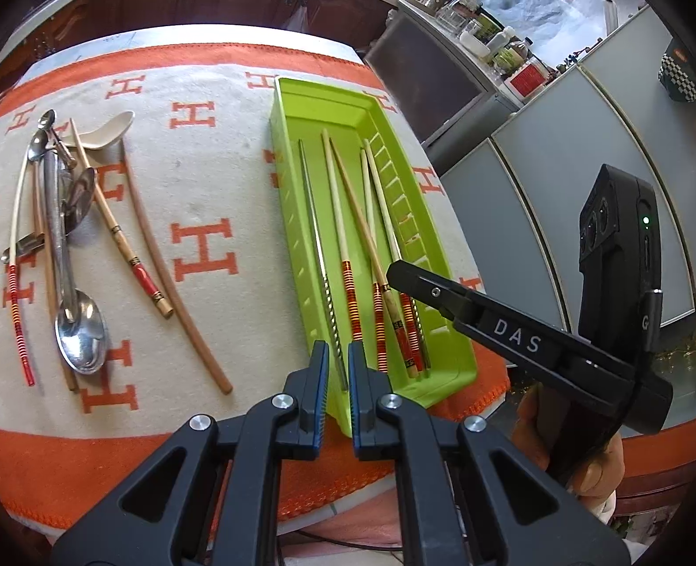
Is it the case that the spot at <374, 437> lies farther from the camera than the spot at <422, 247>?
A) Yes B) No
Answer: B
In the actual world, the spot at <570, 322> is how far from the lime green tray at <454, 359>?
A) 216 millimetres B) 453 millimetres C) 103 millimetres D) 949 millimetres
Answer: B
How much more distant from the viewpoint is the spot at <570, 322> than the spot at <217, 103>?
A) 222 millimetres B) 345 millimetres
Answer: A
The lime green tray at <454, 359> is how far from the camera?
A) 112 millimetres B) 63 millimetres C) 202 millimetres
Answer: C
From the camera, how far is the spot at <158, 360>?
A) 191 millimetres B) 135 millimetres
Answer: B
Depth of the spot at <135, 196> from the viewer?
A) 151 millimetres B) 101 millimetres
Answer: A
